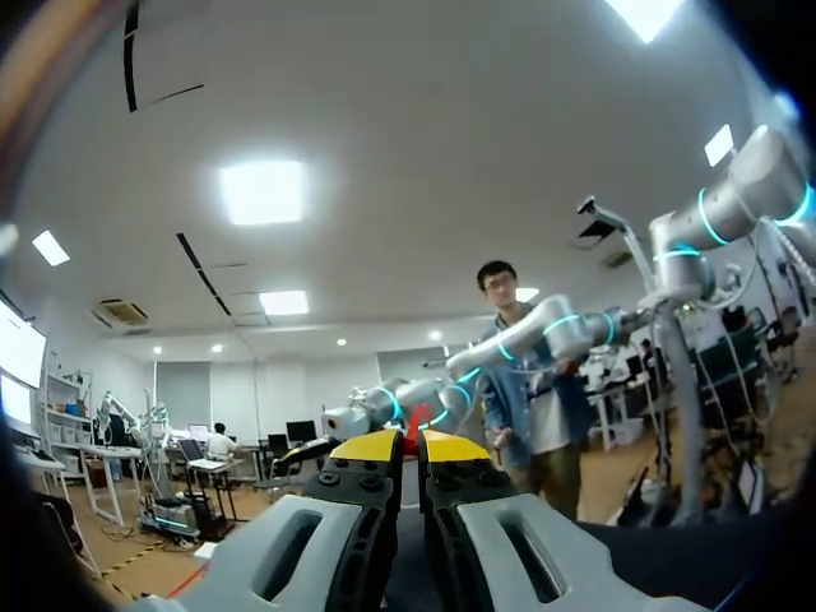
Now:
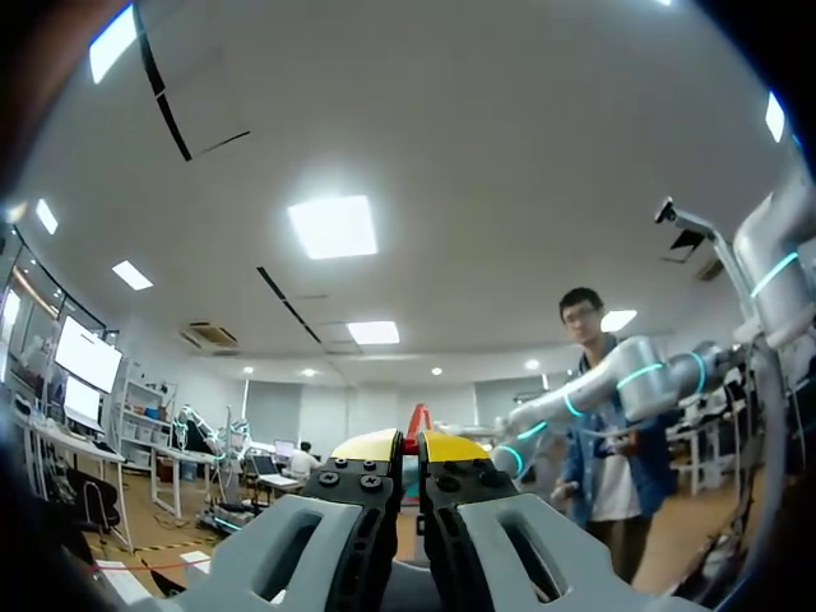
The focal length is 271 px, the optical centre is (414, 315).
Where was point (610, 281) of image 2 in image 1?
[521, 259]
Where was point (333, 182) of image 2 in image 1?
[272, 147]
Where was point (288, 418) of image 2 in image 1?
[199, 399]
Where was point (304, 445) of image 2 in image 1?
[218, 427]
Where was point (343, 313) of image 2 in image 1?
[258, 282]
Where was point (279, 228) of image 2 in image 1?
[208, 191]
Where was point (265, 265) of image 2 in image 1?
[186, 231]
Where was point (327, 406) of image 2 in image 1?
[235, 383]
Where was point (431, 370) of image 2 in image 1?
[336, 341]
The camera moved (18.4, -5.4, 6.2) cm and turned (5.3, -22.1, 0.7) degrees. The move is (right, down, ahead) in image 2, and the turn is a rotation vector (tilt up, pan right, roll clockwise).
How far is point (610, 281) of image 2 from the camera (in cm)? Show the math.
Match in image 1: (521, 259)
Lens distortion: too large to triangulate
Estimated depth ≈ 257.0 cm
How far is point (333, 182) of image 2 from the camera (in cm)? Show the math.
Match in image 1: (272, 147)
Lens distortion: too large to triangulate
Estimated depth ≈ 154.3 cm
